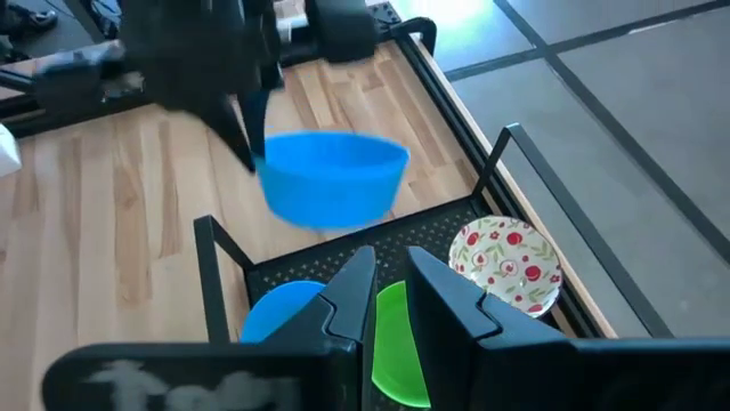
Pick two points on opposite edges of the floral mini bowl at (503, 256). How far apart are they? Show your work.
Physical size ≈ 11.6 cm
Edges: (459, 231), (559, 286)
Size in pixels = sqrt((559 - 459)^2 + (286 - 231)^2) = 114 px
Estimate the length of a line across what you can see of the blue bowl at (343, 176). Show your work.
Physical size ≈ 9.5 cm
Edges: (260, 180), (399, 180)
Size in pixels = 399 - 260 = 139 px
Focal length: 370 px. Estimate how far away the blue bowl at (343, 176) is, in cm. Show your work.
Distance from the camera = focal length * physical size / size in pixels = 370 * 9.5 / 139 = 25.3 cm
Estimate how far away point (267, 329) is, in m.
0.401
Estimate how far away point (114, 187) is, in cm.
52.6
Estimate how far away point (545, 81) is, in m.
1.775
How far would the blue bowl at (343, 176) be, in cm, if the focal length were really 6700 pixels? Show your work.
Distance from the camera = focal length * physical size / size in pixels = 6700 * 9.5 / 139 = 457.9 cm
